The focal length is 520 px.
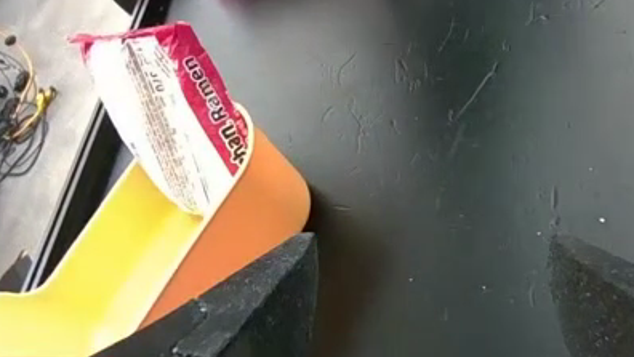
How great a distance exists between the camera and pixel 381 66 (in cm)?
35.5

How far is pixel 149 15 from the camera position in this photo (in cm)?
57.4

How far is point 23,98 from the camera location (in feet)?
9.726

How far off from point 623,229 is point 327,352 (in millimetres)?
165

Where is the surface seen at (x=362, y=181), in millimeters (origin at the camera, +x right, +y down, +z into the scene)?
(29, 2, 323)

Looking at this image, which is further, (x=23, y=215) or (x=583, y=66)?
(x=23, y=215)

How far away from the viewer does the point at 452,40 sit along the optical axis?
329mm

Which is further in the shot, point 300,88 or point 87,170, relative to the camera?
point 87,170

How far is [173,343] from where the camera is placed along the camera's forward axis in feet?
0.213

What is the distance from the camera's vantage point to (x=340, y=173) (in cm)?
33.6

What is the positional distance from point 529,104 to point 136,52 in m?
0.215

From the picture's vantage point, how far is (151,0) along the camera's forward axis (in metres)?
0.579

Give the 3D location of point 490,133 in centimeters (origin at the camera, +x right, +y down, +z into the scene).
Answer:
(9.9, -2.5, 28.3)

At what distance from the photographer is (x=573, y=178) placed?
24.5 cm

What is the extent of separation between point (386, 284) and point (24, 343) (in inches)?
9.29

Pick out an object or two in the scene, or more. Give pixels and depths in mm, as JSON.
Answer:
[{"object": "orange bin", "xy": [111, 271], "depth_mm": 391}]

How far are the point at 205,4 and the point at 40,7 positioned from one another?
344.6 cm

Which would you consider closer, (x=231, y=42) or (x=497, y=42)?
(x=497, y=42)
